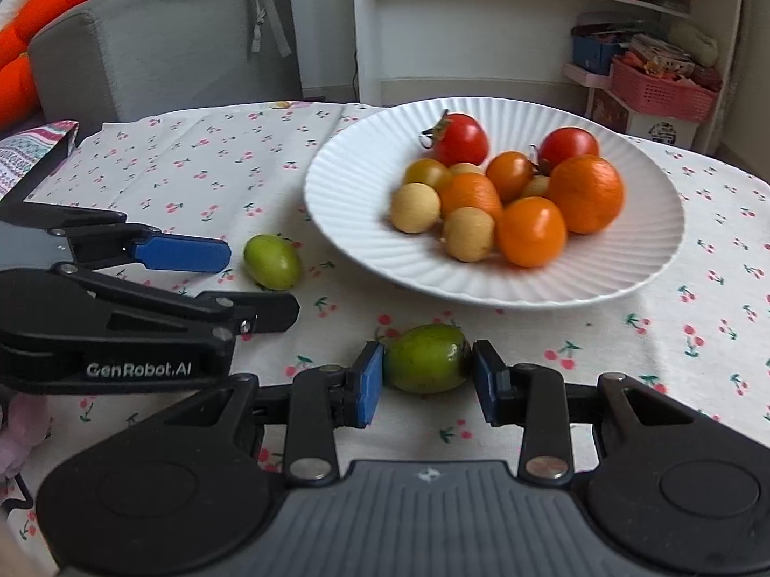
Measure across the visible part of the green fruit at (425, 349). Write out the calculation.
True size: about 2.6 cm
Edges: (425, 324), (427, 395)
Size in the image = sqrt((427 - 425)^2 + (395 - 324)^2) = 71 px
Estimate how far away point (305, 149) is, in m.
0.311
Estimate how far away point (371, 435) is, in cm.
14.2
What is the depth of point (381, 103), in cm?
123.6
